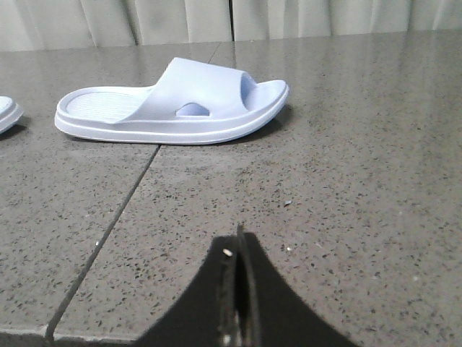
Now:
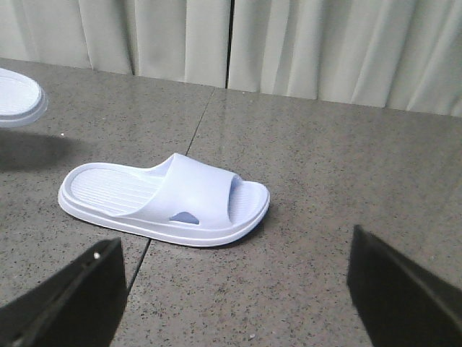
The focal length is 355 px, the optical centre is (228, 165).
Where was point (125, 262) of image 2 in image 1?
[133, 163]
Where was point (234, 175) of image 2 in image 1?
[243, 72]
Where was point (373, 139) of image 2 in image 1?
[401, 51]
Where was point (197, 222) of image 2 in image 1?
[207, 113]
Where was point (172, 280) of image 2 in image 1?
[187, 170]
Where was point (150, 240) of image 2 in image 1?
[160, 145]
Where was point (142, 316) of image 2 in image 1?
[154, 200]
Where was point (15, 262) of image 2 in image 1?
[10, 176]
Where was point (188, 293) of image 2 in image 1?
[207, 178]
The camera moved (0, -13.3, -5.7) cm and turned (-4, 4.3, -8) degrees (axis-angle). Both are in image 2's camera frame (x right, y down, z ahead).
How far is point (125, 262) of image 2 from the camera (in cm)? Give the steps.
Same point in image 1: (133, 163)
Lens distortion: small
Corrected for the turn = (133, 163) rotated by (4, -4.3, 8) degrees = (106, 122)
Parallax in y = 122 - 262 = -140 px
Pixels from centre = 122 - 165 = -43 px
Depth = (focal length × move down - pixels from centre × move ahead) / parallax = (355 × (-13.3) - (-43) × (-5.7)) / (-140) = (-4721.5 - 245.1) / (-140) = -4966.6 / (-140) = 35.5 cm
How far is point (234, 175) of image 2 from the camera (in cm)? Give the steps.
Same point in image 1: (243, 72)
Lens distortion: small
Corrected for the turn = (243, 72) rotated by (4, -4.3, 8) degrees = (231, 46)
Parallax in y = 46 - 175 = -129 px
Pixels from centre = 46 - 165 = -119 px
Depth = (focal length × move down - pixels from centre × move ahead) / parallax = (355 × (-13.3) - (-119) × (-5.7)) / (-129) = (-4721.5 - 678.3) / (-129) = -5399.8 / (-129) = 41.9 cm
